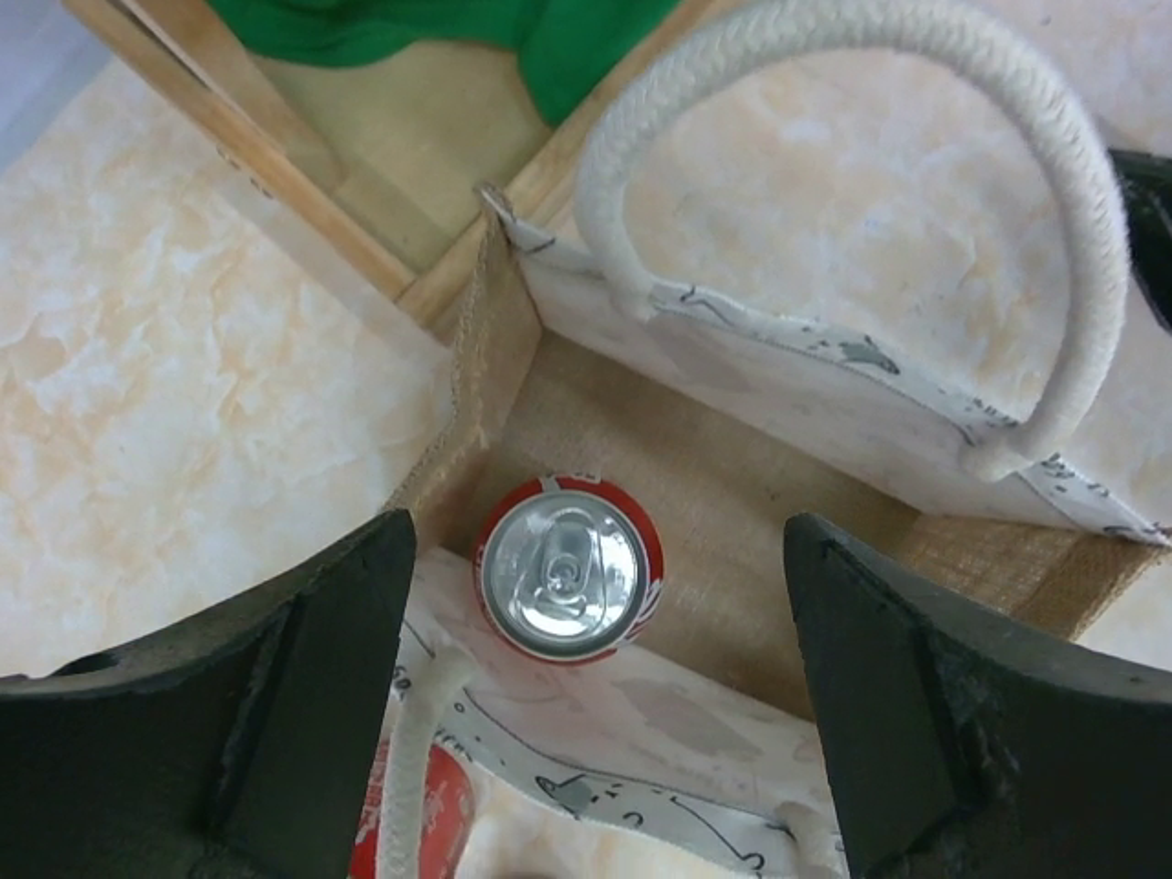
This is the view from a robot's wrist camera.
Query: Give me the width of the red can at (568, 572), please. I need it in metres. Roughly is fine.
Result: 0.06 metres
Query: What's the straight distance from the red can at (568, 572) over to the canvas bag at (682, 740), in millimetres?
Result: 76 millimetres
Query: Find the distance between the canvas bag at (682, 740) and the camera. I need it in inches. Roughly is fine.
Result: 10 inches
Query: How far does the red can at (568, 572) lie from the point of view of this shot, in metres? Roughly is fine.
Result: 0.23 metres
